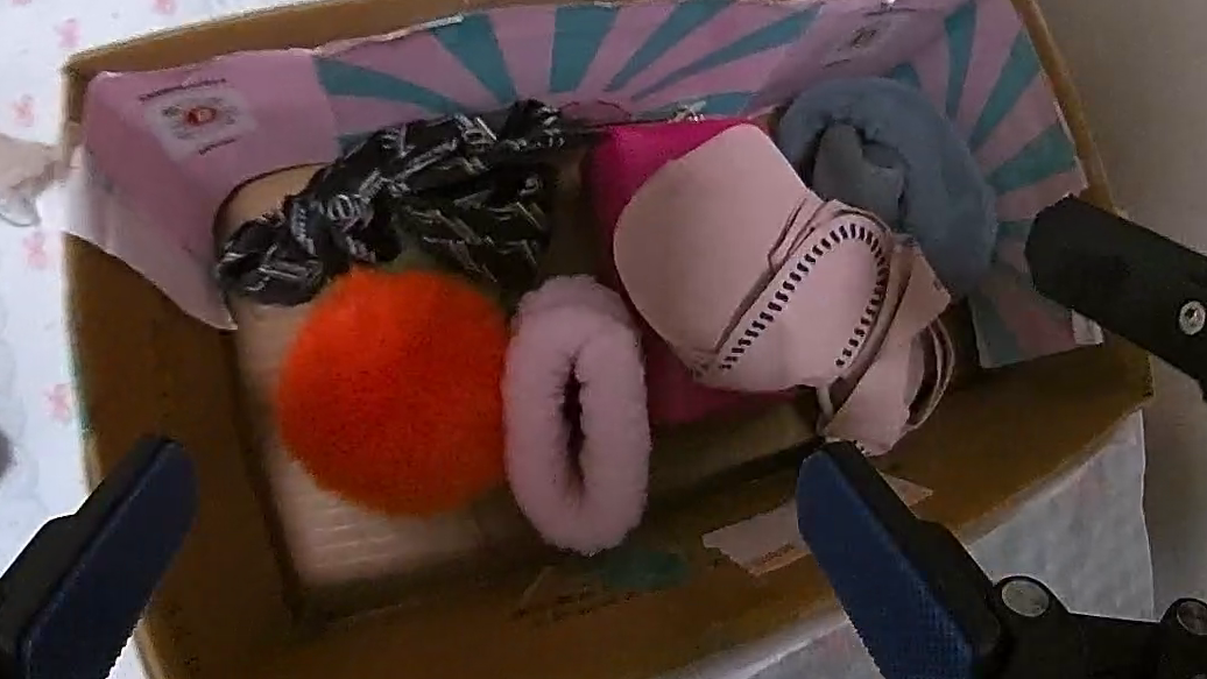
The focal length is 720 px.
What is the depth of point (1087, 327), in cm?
19.1
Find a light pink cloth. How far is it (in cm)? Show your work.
Position in the image: (579, 471)
Edge pixels: (506, 416), (647, 413)
Size in pixels = √((647 − 506)² + (416 − 413)²) = 141 px
Physical size ≈ 3.8 cm
Depth = focal length × physical size ÷ size in pixels = 720 × 3.8 ÷ 141 = 19.4 cm
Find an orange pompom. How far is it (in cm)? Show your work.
Position in the image: (392, 381)
Edge pixels: (387, 512), (395, 271)
Size in pixels = √((395 − 387)² + (512 − 271)²) = 241 px
Physical size ≈ 7.0 cm
Depth = focal length × physical size ÷ size in pixels = 720 × 7.0 ÷ 241 = 20.9 cm
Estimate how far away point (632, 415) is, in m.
0.189
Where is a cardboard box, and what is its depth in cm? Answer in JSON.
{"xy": [249, 670], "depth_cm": 16.2}
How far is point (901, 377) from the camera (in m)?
0.184
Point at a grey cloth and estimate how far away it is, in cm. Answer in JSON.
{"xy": [870, 145], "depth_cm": 20.9}
